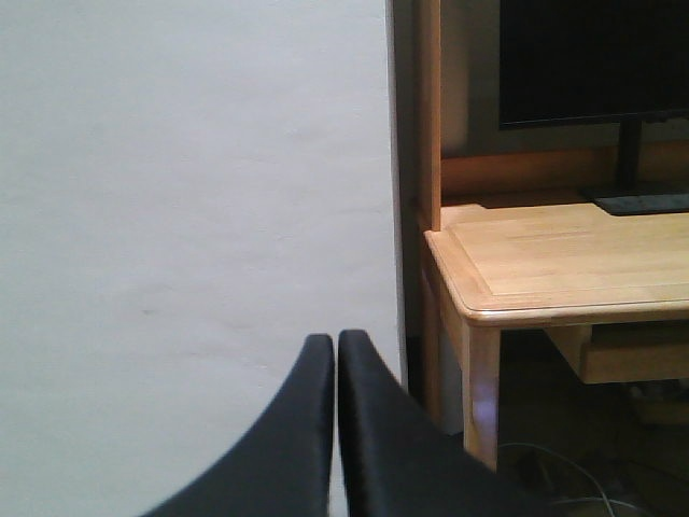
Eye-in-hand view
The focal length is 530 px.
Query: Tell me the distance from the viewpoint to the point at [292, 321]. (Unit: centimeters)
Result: around 85.6 cm
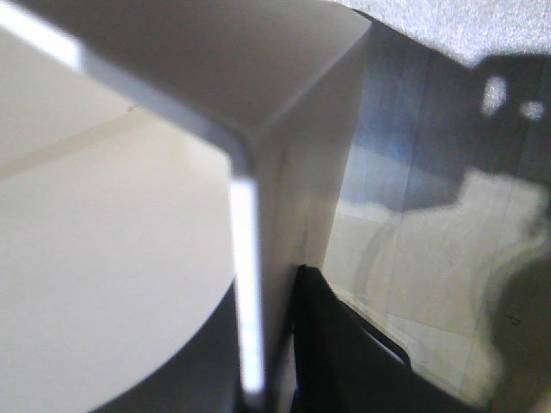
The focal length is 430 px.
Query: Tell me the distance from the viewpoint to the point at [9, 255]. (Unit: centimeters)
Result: around 26.9 cm
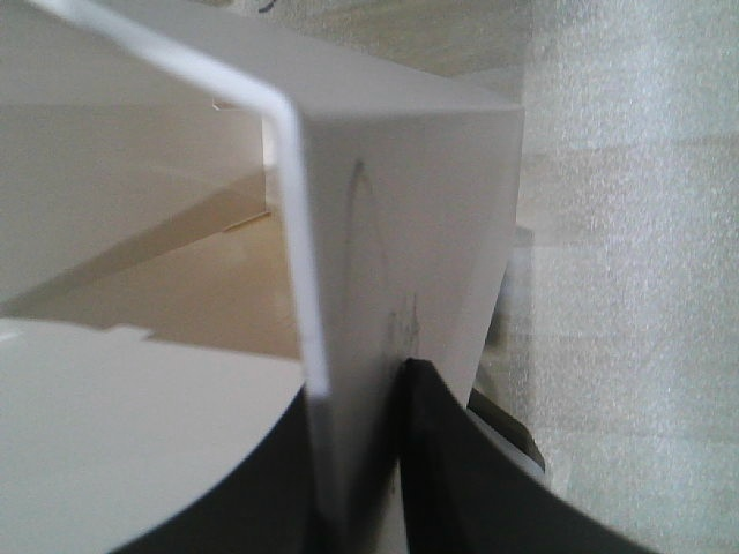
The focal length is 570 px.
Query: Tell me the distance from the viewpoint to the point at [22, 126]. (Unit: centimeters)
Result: around 38.0 cm
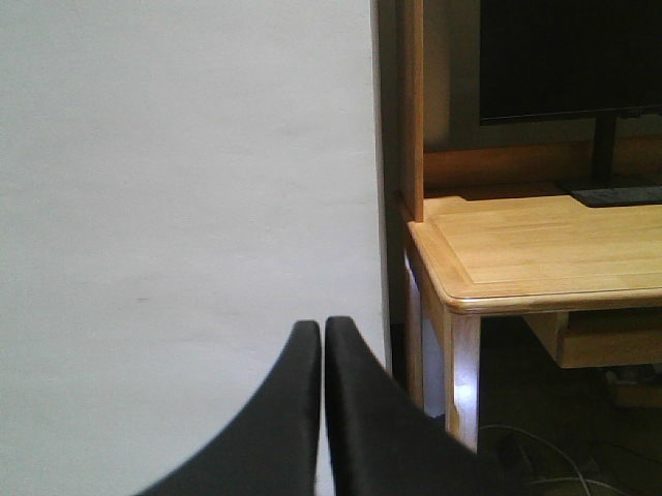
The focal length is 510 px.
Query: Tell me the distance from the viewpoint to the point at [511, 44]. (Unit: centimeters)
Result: around 87.7 cm
